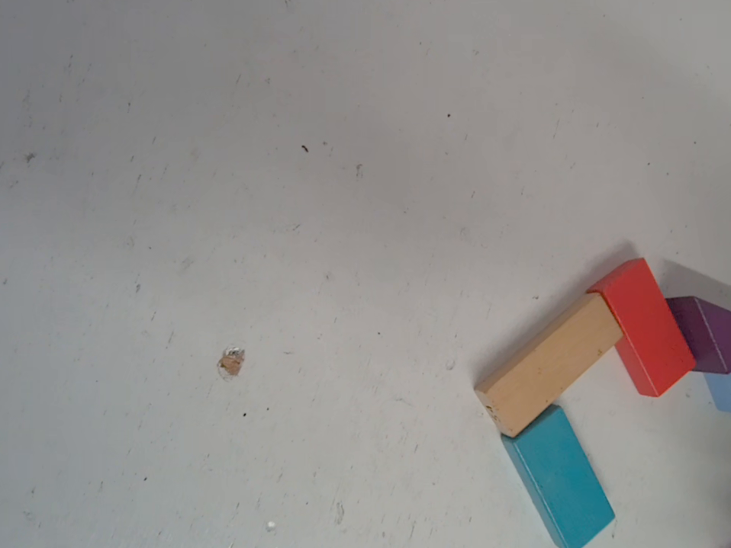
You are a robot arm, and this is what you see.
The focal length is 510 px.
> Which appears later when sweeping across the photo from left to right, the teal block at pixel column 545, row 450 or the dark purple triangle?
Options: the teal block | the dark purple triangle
the dark purple triangle
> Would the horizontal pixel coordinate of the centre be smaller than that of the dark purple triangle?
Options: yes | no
yes
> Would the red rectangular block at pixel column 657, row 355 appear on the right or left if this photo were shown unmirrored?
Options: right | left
right
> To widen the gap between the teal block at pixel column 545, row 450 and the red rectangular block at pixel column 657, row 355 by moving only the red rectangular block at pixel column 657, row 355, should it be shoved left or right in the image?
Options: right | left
right
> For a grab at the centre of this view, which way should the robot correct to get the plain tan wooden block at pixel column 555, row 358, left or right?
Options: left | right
right
